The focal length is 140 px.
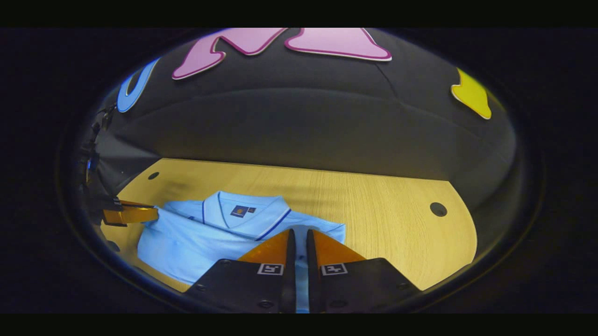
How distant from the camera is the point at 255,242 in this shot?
197mm

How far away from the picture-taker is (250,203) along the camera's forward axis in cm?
28.3

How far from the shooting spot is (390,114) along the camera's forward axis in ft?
0.599

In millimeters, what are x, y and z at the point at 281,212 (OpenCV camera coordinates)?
(-33, 71, 261)

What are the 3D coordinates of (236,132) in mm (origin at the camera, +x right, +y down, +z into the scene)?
(-141, -119, 280)

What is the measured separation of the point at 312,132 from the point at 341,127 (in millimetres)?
58

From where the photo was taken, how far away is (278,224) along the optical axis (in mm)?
238

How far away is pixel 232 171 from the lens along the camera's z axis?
38.6 cm

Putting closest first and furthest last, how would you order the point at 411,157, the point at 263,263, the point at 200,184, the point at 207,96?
the point at 263,263 < the point at 207,96 < the point at 411,157 < the point at 200,184

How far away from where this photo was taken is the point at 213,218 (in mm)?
238

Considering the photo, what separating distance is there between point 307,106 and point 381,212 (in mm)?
280

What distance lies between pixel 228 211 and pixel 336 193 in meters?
0.241

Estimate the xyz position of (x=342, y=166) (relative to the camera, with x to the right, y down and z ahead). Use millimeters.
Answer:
(110, -36, 349)

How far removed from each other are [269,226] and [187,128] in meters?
0.356

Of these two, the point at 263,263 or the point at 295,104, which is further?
the point at 295,104

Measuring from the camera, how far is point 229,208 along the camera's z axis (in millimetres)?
268

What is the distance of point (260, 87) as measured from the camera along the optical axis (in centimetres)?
17.4

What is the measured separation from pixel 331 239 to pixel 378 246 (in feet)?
0.504

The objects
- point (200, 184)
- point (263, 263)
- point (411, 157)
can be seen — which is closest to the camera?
point (263, 263)

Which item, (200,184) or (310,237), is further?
(200,184)

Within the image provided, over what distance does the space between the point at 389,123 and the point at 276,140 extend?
0.240 meters

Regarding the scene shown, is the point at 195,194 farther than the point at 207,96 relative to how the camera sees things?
Yes

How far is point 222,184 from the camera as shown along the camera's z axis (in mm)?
342
